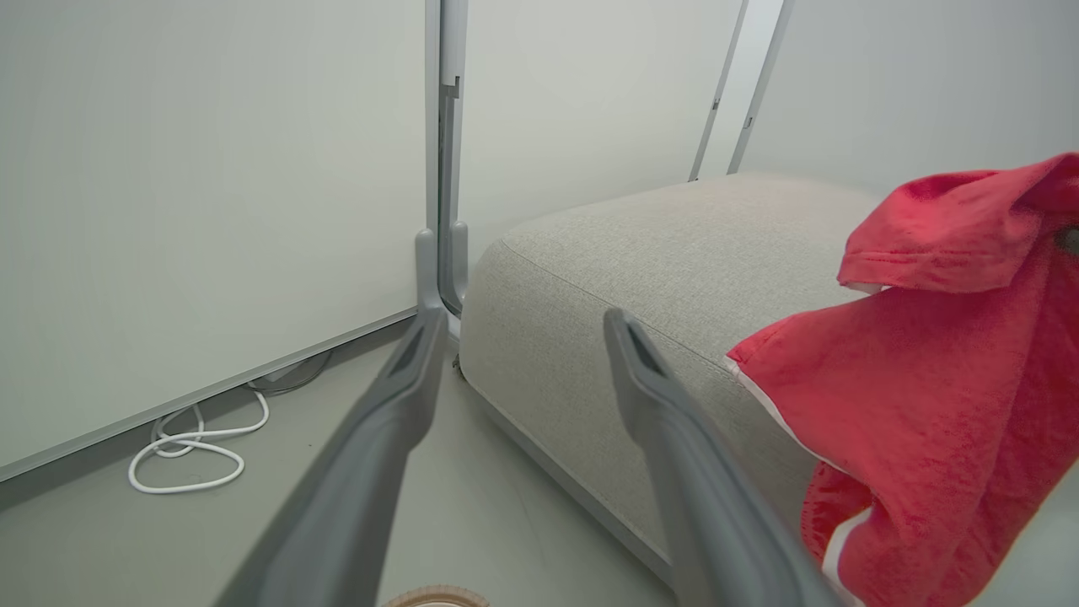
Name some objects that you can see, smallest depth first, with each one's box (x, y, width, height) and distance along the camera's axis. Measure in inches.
gray fabric ottoman: [460, 174, 418, 409]; 17.9 in
white cable: [127, 390, 142, 104]; 22.7 in

